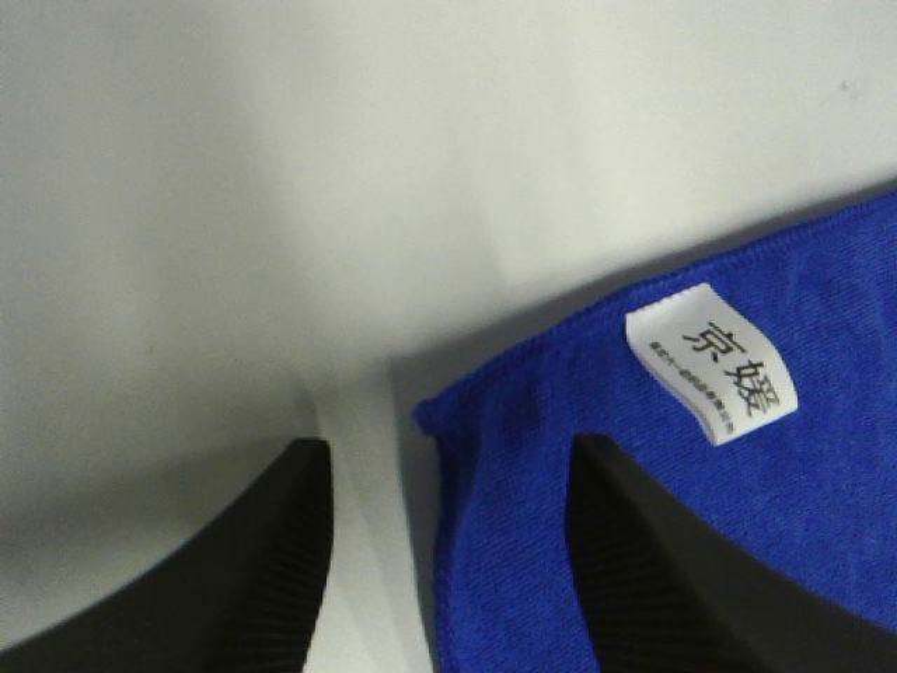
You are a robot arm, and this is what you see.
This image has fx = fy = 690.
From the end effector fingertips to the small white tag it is 0.07 meters.
